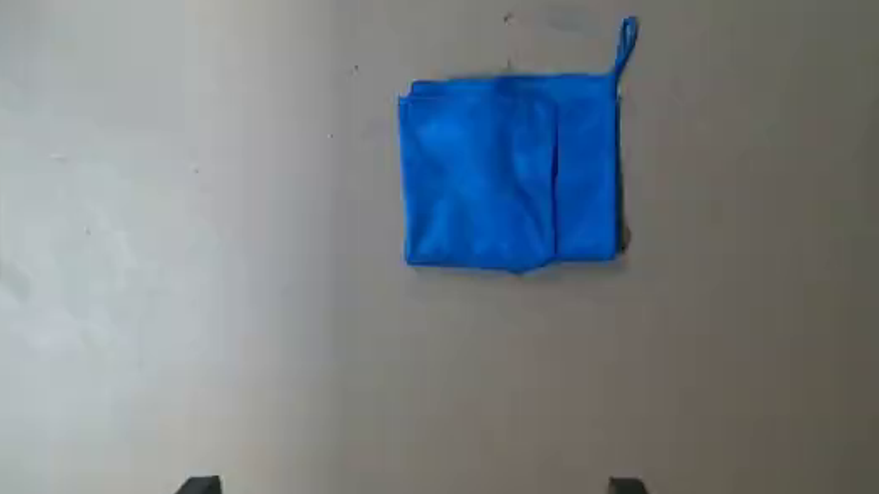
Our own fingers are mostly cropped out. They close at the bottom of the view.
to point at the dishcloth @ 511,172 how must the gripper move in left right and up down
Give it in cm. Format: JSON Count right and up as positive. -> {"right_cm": 5, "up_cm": 8}
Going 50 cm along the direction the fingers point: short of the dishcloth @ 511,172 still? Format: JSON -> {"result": false}
